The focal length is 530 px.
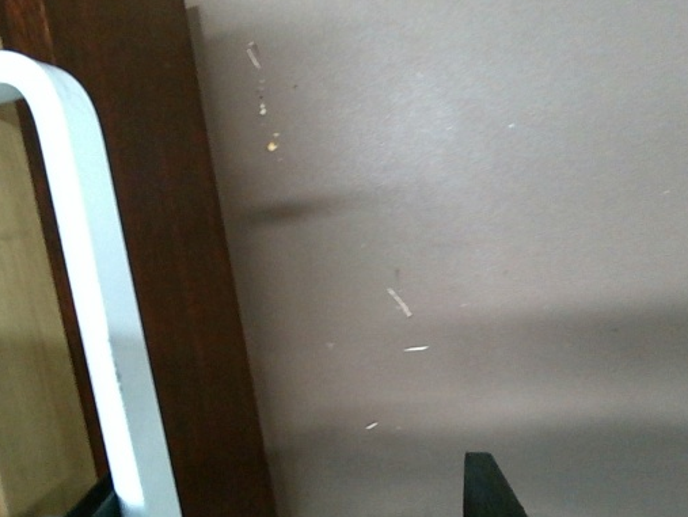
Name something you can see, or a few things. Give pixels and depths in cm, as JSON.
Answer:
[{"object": "white handle", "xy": [83, 301], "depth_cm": 12.6}]

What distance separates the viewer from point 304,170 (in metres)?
0.259

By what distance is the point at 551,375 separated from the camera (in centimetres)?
23.7

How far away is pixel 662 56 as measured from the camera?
0.684ft

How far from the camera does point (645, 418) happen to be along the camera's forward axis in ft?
0.744

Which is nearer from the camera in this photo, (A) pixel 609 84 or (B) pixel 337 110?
(A) pixel 609 84

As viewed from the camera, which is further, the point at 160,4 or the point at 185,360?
the point at 160,4

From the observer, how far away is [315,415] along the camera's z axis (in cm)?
27.3

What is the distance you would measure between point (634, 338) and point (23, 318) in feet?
0.747

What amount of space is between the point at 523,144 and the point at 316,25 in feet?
0.363

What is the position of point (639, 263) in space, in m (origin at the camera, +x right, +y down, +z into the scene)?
(0.125, 0.002, 0.220)

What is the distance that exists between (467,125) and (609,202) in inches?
2.71

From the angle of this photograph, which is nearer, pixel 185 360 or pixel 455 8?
pixel 185 360

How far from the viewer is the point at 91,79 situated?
176 millimetres

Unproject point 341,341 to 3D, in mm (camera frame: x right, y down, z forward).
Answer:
(-1, 42, 264)

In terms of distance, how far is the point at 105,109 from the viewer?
0.595 ft

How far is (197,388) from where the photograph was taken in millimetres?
216

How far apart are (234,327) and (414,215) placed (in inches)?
4.18
